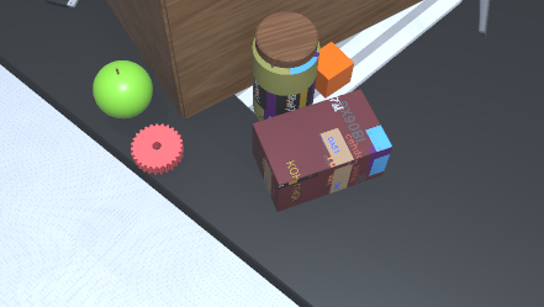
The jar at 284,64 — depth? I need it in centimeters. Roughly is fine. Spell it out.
sixty-two centimetres
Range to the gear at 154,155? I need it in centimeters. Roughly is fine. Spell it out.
seventy centimetres
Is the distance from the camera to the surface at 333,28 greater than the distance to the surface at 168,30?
yes
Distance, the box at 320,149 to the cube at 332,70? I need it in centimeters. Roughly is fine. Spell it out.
twelve centimetres
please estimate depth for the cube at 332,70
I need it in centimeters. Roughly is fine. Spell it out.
seventy-two centimetres
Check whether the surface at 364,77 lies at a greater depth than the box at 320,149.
yes
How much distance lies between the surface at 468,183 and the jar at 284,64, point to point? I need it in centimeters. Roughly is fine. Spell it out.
twenty-four centimetres
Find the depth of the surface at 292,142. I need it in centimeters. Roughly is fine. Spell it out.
sixty-five centimetres
